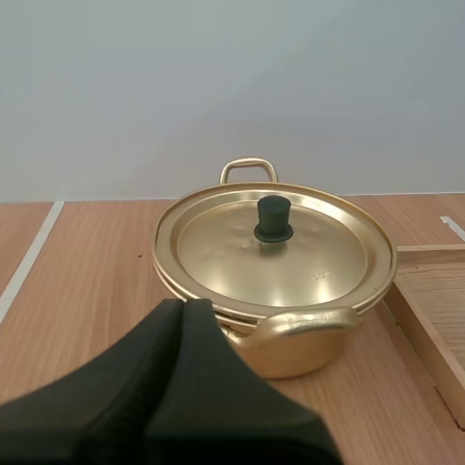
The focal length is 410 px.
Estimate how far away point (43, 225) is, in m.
0.437
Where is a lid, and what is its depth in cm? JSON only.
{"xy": [265, 249], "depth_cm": 27.0}
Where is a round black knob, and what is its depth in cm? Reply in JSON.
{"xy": [274, 228], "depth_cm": 27.6}
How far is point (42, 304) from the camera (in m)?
0.330
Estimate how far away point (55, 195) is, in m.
0.481
